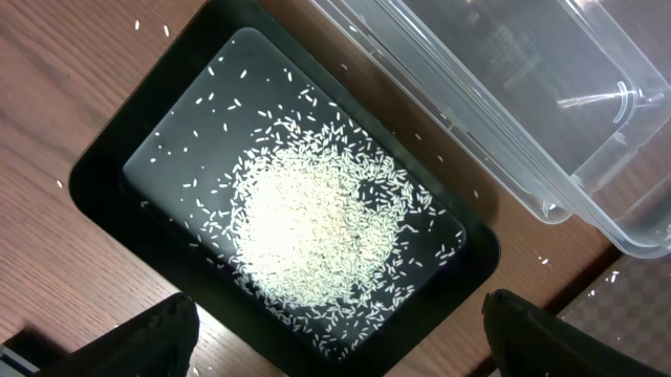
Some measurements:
I'd like the distance from the camera to the black tray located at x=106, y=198. No need to be exact.
Answer: Roughly 26 cm.
In the left-right direction, how far is the black tray from the fingers? No need to be exact.
Answer: 18 cm to the left.
